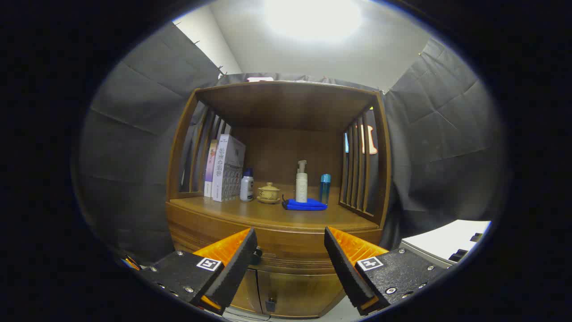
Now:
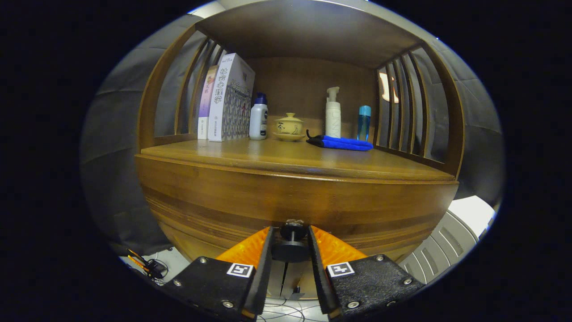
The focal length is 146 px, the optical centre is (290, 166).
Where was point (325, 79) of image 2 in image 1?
[300, 147]
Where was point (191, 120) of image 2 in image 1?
[200, 180]
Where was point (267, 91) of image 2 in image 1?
[254, 160]
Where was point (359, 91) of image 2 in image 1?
[327, 156]
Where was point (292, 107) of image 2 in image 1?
[274, 173]
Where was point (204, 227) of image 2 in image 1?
hidden
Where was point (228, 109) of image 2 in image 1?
[225, 180]
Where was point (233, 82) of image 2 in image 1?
[228, 160]
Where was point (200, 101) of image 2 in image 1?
[206, 168]
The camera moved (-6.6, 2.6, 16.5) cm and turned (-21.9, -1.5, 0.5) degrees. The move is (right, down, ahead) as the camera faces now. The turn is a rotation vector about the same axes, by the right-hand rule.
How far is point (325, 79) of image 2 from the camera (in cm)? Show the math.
Same point in image 1: (300, 147)
Lens distortion: too large to triangulate
Estimated depth ≈ 41.3 cm
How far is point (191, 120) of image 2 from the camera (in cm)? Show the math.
Same point in image 1: (200, 180)
Lens distortion: too large to triangulate
Estimated depth ≈ 28.6 cm
